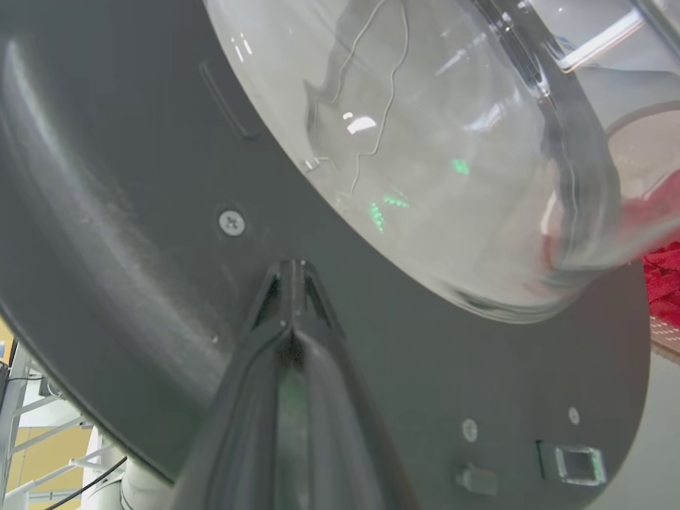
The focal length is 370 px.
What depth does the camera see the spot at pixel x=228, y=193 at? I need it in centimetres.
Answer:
It's about 12.7 cm away.
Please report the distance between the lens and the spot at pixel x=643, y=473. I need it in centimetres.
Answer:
About 50.8 cm.
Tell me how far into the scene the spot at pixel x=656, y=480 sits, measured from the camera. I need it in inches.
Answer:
19.5 in or so.
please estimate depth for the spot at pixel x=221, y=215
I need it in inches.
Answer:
It's 4.9 in away.
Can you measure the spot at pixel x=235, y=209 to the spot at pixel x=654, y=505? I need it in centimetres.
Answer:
Around 64.1 cm.
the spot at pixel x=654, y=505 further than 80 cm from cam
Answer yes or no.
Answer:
no
